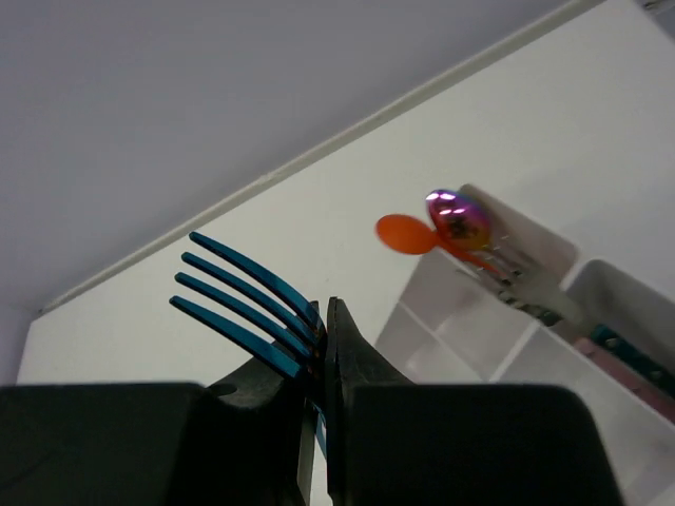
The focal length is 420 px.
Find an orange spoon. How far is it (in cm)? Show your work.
Position in the image: (406, 234)
Edges: (377, 225), (481, 259)
Size in the image = sqrt((481 - 377)**2 + (259 - 225)**2) = 109 px
Actual size ~ 7.7 cm
Distance from the camera = focal length * actual size / size in the image = 420 * 7.7 / 109 = 29.7 cm
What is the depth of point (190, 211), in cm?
67.6
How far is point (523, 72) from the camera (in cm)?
46.2
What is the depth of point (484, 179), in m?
0.434
